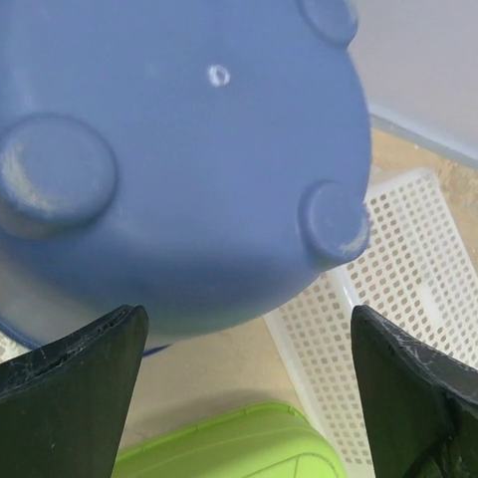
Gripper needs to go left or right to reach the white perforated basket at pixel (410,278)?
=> Right
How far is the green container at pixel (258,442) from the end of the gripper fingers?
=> 10.1in
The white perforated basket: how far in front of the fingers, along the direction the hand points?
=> 7.4in
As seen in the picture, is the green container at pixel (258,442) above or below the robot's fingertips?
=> Below
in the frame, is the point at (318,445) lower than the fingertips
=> Yes
